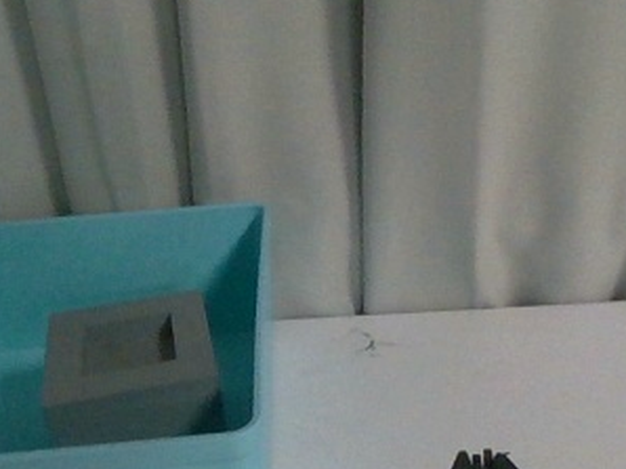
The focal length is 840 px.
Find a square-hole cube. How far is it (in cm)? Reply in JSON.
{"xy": [131, 369], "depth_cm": 43.9}
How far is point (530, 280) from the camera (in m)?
0.63
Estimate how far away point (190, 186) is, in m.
0.56
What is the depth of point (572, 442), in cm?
50.4
